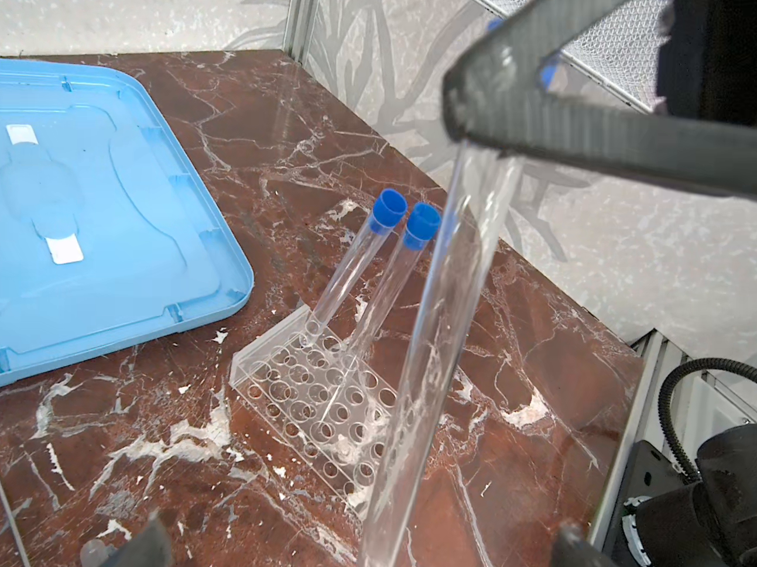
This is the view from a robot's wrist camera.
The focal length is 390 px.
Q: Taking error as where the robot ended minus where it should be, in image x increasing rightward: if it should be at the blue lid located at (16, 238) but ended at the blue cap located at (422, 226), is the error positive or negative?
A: Positive
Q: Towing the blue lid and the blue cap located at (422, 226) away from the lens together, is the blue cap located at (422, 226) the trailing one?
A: Yes
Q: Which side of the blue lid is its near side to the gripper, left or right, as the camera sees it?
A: Right
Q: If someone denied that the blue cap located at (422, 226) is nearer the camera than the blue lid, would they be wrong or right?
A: Wrong
